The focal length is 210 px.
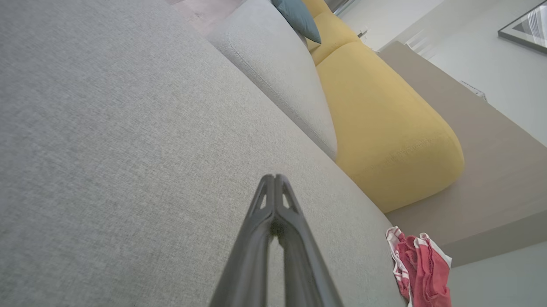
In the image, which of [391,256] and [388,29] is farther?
[388,29]

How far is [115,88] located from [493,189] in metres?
1.040

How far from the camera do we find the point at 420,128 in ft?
2.240

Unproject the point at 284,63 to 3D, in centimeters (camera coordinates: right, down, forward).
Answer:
(3.6, -29.4, 70.9)

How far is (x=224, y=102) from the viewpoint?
11.16 inches

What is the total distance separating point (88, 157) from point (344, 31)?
75.15 inches

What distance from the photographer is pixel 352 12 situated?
8.905 feet

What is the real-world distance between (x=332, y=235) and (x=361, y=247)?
3.62 inches

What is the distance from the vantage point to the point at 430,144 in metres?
0.662

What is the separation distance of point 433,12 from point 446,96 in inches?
37.27

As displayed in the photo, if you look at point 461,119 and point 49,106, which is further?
point 461,119

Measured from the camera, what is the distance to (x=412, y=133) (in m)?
0.688

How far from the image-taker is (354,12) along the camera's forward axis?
2645 millimetres

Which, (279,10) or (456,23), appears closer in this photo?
(279,10)

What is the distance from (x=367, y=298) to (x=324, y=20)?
2.397 meters

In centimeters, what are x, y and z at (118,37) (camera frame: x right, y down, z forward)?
(-15.3, -11.5, 21.0)

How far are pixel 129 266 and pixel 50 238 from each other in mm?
44

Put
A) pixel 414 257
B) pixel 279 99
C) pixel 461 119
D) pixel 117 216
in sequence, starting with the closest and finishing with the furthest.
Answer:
1. pixel 117 216
2. pixel 414 257
3. pixel 279 99
4. pixel 461 119

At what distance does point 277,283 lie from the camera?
7.50 inches

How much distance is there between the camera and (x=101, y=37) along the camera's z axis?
194mm

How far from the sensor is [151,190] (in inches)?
6.12

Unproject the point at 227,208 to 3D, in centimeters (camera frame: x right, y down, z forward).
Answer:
(-4.2, 5.1, 19.7)

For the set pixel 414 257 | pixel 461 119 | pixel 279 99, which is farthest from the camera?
pixel 461 119
